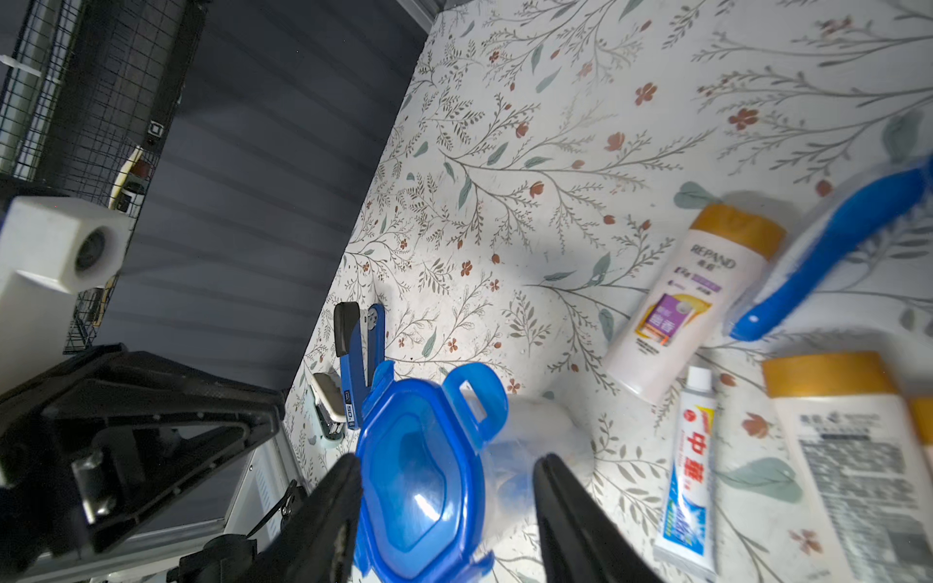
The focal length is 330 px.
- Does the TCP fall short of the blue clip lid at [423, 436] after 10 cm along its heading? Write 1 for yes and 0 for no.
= 0
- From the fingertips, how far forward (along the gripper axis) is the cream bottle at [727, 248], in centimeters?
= 11.9
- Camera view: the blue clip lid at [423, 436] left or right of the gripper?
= left
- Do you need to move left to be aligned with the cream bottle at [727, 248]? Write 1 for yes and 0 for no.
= 0
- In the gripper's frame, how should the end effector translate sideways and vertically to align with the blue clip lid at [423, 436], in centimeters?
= left by 1.4, down by 3.9
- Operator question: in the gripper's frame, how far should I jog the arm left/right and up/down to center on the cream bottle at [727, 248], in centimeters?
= right by 16.0, up by 2.1
